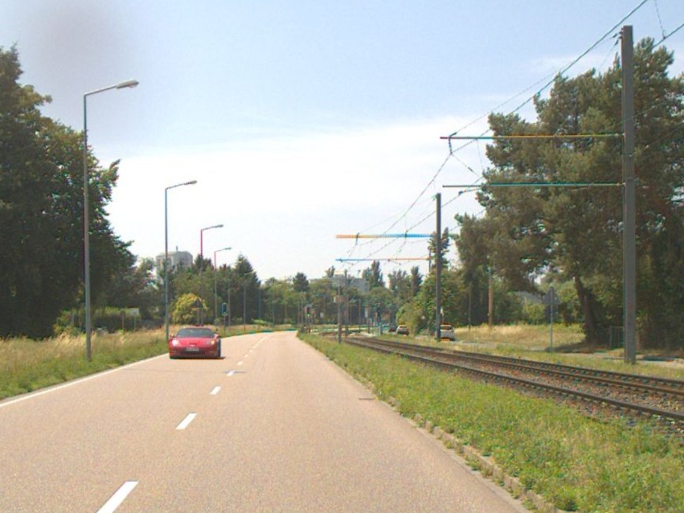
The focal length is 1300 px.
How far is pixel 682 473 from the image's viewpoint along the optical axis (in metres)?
10.7

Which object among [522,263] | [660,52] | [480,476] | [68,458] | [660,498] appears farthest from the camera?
[522,263]

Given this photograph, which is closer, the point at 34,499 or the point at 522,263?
the point at 34,499

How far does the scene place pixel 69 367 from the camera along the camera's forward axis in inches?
1401

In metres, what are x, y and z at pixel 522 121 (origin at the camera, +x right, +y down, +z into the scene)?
(11.08, -7.86, 80.28)

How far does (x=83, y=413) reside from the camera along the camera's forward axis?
847 inches

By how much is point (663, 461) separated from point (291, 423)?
901 cm

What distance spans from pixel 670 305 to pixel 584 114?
980cm

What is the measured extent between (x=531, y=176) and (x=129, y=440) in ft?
208

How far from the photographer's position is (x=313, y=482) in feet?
41.1

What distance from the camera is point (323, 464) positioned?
46.2 ft

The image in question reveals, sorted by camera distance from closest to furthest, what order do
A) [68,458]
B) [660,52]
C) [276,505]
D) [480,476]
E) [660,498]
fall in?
1. [660,498]
2. [276,505]
3. [480,476]
4. [68,458]
5. [660,52]

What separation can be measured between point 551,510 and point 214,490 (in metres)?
3.19

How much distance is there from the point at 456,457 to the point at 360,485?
2.82m

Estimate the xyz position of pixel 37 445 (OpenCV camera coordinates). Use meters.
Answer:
(-3.80, 2.23, 16.01)

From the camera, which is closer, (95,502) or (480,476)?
(95,502)

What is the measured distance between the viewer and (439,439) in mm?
17146

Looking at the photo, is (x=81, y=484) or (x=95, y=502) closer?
(x=95, y=502)

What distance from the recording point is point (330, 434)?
17.9 metres

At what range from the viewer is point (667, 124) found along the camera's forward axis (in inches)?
2458

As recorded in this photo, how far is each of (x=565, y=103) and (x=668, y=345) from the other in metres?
17.6

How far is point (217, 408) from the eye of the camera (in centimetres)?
2294

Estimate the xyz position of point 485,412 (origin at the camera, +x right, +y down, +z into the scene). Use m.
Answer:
(2.00, 2.06, 18.09)
